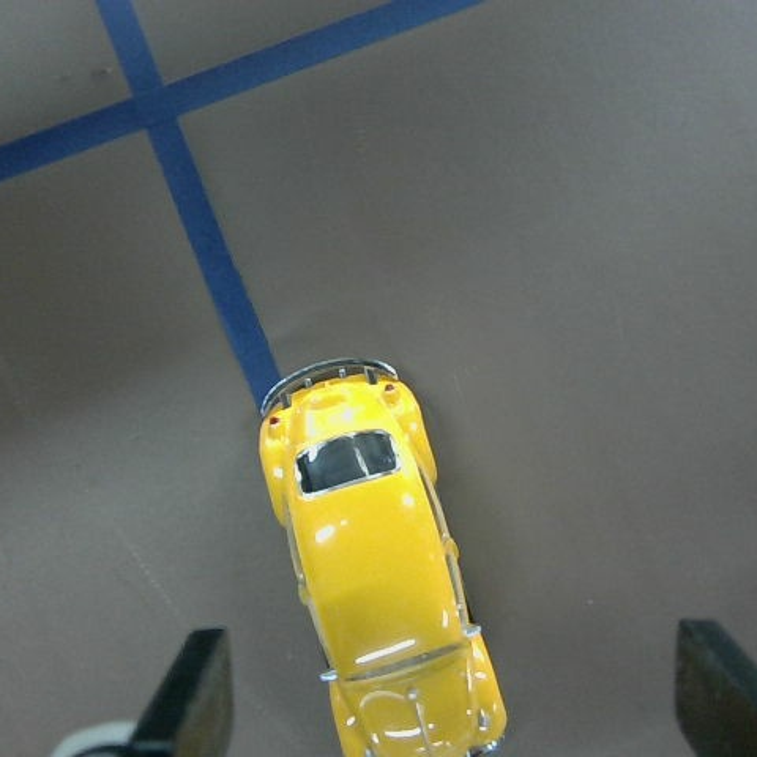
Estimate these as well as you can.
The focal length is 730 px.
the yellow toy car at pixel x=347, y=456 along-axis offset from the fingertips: 0.03 m.
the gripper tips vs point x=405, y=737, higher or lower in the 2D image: Higher.
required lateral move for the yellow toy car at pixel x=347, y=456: Left.
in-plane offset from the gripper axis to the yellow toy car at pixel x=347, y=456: Left: 0.02 m, then up: 0.03 m.
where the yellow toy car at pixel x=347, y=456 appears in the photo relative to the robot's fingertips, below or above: Above.
